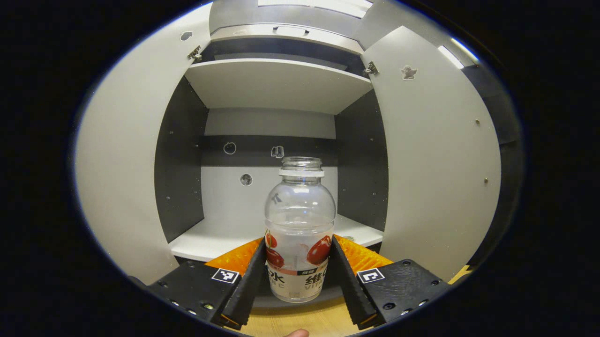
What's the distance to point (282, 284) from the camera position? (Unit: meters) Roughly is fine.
0.10 meters.

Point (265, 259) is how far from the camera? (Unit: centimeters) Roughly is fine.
11 centimeters.

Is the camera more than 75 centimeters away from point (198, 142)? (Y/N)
N.

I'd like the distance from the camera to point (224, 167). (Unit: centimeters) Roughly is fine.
43 centimeters.

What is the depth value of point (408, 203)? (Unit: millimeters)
236 millimeters.

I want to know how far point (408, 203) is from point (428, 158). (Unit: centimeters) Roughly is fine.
11 centimeters.

